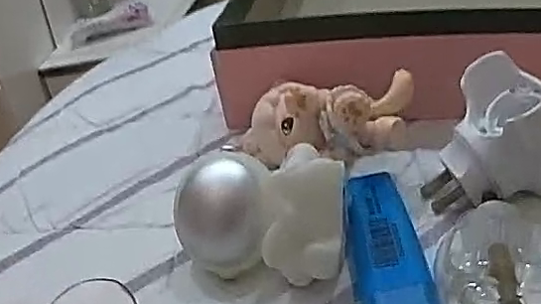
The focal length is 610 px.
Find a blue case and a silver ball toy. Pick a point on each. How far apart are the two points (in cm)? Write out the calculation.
Blue case: pixel (392, 287), depth: about 20.5 cm
Silver ball toy: pixel (223, 218), depth: about 22.0 cm
Difference in the image plane: about 6.4 cm
Depth difference = 22.0 - 20.5 = 1.5 cm
Straight-line distance = sqrt(difference in the image plane^2 + depth difference^2) = sqrt(6.4^2 + 1.5^2) = 6.6 cm
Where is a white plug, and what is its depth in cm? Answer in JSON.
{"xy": [511, 143], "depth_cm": 23.7}
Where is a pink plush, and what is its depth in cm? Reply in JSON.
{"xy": [328, 118], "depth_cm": 26.7}
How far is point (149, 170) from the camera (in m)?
0.298
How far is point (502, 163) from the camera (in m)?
0.242
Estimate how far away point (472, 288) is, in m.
0.203
